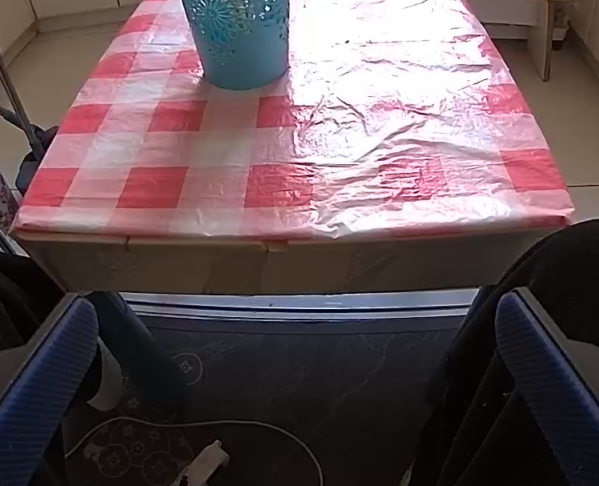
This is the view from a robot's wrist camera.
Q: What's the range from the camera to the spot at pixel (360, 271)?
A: 41.7cm.
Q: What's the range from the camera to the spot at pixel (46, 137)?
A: 96.0cm.
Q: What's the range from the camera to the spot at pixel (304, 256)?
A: 40.0cm.
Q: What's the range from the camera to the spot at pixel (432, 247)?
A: 39.0cm.
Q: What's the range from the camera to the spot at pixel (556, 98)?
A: 112.7cm.
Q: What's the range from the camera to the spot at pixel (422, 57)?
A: 53.8cm.
